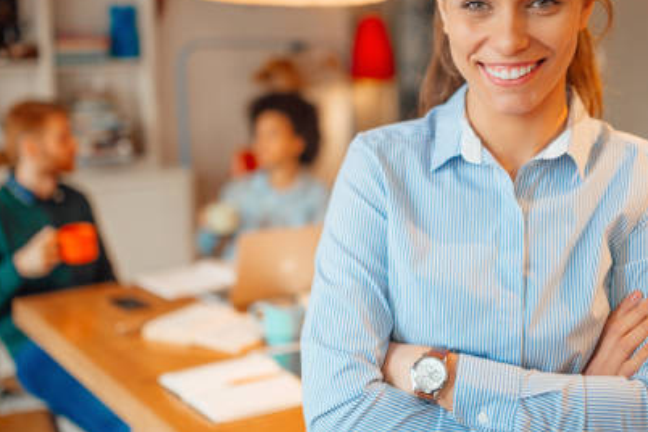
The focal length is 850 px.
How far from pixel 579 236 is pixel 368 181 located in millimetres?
285

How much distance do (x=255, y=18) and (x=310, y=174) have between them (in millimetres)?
1739

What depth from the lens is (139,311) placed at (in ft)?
7.76

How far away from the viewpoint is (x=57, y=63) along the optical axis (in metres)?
4.17

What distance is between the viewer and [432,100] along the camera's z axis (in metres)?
1.34

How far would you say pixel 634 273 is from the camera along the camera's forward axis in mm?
1114

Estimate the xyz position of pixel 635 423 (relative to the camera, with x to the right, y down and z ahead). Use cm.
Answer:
(38, 25, 104)

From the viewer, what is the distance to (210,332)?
2.11 metres

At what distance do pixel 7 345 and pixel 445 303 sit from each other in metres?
1.91

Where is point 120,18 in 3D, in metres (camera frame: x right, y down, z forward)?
(-1.04, -1.01, 4.33)

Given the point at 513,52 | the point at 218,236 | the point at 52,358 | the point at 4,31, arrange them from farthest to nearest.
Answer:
the point at 4,31 > the point at 218,236 > the point at 52,358 > the point at 513,52

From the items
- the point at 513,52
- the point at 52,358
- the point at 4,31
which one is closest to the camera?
the point at 513,52

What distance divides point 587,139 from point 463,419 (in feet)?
1.34

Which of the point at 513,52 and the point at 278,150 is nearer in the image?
the point at 513,52

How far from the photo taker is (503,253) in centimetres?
109

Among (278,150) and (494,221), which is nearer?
(494,221)

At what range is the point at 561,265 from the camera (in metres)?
1.09

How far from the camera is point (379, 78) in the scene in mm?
4649

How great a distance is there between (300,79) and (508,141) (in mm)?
3882

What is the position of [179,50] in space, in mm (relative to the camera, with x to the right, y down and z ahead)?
(-794, -911, 4668)

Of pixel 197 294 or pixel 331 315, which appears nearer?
pixel 331 315

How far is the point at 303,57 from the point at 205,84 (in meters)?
0.63

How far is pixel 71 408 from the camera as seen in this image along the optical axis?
2333 millimetres
